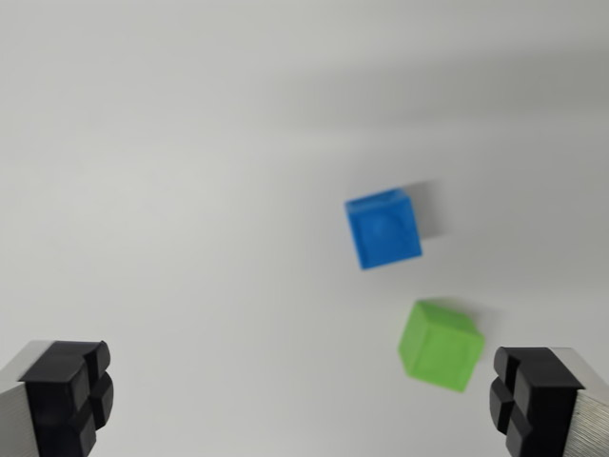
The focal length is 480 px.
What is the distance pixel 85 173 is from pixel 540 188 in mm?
426

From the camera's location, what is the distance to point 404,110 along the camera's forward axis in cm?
43.8

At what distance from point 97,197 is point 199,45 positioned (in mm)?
172

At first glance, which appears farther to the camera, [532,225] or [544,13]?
[532,225]

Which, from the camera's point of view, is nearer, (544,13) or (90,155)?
(544,13)

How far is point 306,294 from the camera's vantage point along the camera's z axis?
477 mm

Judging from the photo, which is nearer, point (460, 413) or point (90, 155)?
point (90, 155)

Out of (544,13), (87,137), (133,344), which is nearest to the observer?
(544,13)

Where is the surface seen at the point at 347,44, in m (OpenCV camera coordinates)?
(0.031, -0.164, 0.427)

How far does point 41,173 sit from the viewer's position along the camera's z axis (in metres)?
0.46

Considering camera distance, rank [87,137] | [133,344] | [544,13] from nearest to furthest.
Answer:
[544,13] < [87,137] < [133,344]

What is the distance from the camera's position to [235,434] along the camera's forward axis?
20.11 inches

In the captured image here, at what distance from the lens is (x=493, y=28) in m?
0.42

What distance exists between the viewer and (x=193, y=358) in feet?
1.62

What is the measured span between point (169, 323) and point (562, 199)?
1.302 feet

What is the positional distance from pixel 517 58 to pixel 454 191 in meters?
0.13

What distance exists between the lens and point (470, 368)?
0.43 metres

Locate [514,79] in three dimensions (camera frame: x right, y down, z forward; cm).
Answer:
(17.9, -13.4, 43.0)

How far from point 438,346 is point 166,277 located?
266 millimetres

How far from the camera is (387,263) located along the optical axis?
41.8cm

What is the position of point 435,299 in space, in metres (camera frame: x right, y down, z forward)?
(0.121, 0.068, 0.475)

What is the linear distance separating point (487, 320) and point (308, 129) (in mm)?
256

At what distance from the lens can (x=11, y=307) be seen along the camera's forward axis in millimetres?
487
